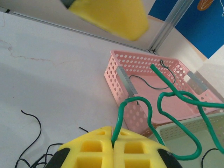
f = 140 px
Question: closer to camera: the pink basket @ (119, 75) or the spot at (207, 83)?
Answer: The pink basket @ (119, 75).

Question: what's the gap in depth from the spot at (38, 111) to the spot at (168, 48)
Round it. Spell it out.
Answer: Forty-two centimetres.

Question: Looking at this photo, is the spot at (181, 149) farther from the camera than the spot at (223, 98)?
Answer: Nope.

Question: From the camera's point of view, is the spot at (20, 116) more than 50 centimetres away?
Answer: Nope.

